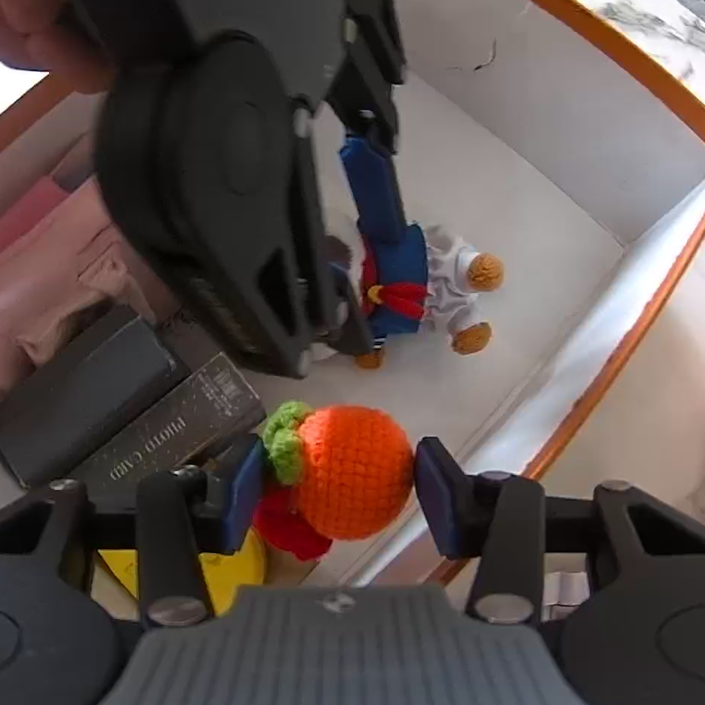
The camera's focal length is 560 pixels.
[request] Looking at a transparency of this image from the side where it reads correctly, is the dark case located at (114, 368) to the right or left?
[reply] Left.
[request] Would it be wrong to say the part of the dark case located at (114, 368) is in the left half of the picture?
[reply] No.
